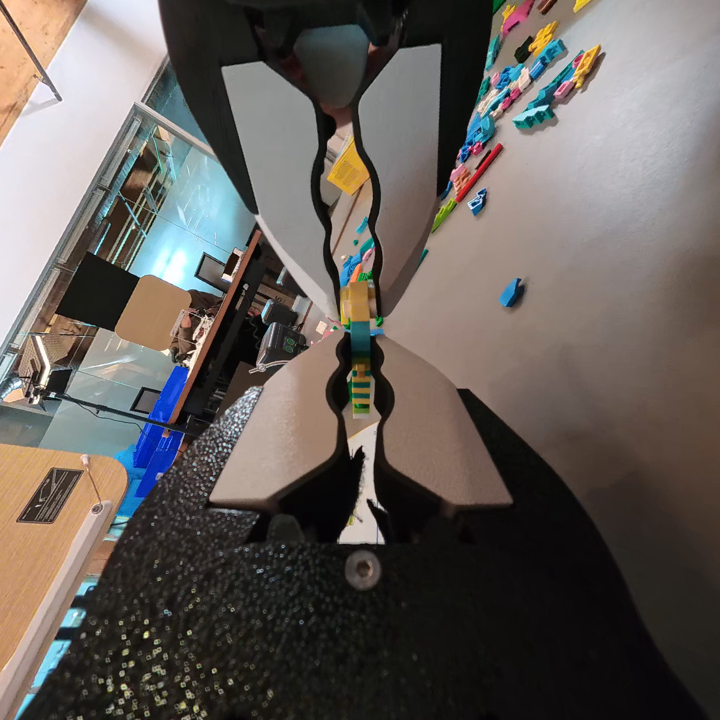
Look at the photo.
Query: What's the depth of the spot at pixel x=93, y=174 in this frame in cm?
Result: 304.5 centimeters
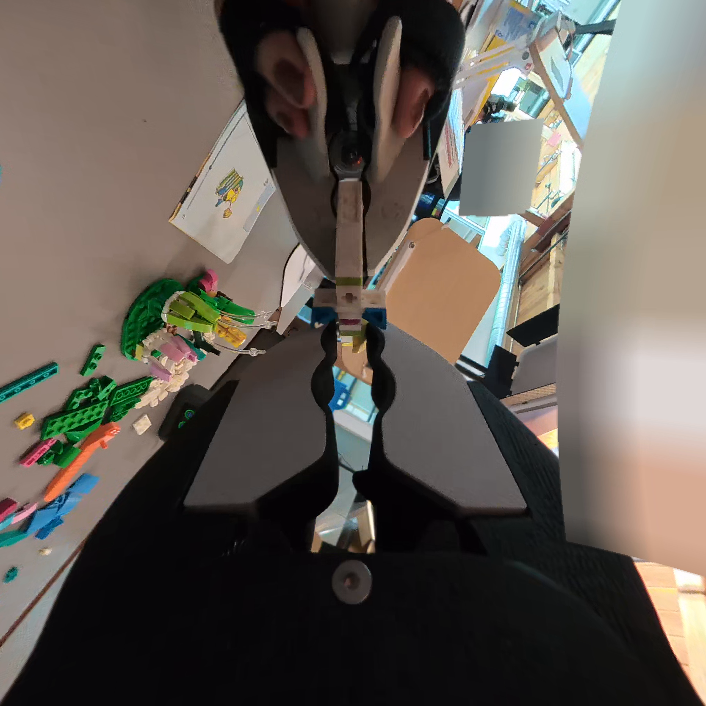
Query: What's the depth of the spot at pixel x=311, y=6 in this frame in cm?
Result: 12.0 centimeters
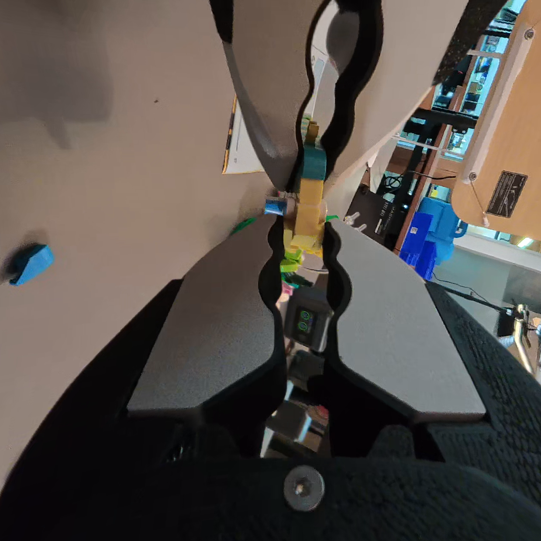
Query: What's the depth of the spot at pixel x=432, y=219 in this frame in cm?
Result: 190.7 centimeters
